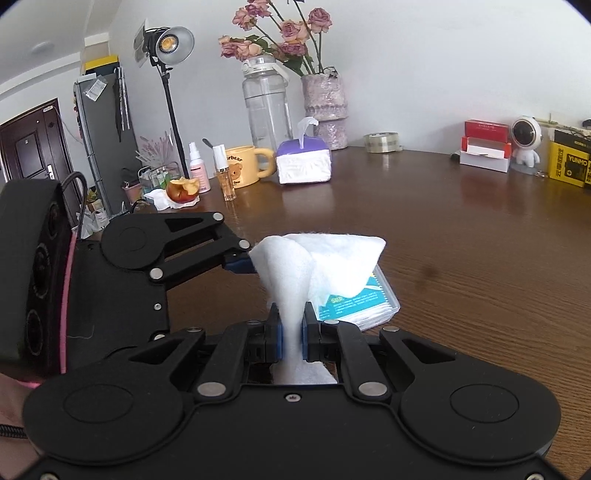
Q: Would the point at (x=360, y=367) be farther from the viewpoint than the lid at (x=364, y=298)?
[A] Yes
[B] No
A: B
Q: Let me know the depth of the point at (x=415, y=350).
[A] 265 millimeters
[B] 76 millimeters
[C] 142 millimeters
A: B
Q: I need to know which of the point at (x=191, y=150) and the point at (x=358, y=77) is farther from the camera.
[A] the point at (x=358, y=77)
[B] the point at (x=191, y=150)
A: A
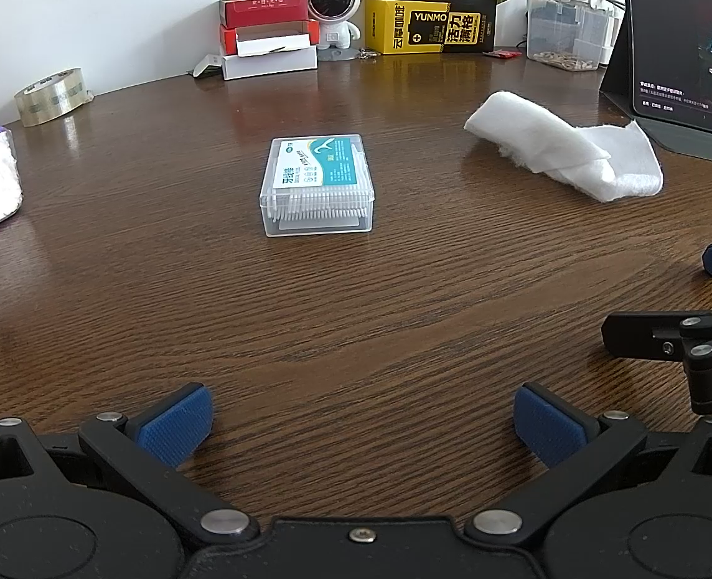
Q: Would the container at (x=318, y=185) be farther from the viewpoint than the wooden table at (x=351, y=313)?
[A] Yes
[B] No
A: A
Q: Let me know the depth of the point at (x=316, y=131).
[A] 339 millimeters
[B] 618 millimeters
A: A
Q: I need to know which of the point at (x=338, y=11) and the point at (x=425, y=172) is farther from the camera.
[A] the point at (x=425, y=172)
[B] the point at (x=338, y=11)
A: B
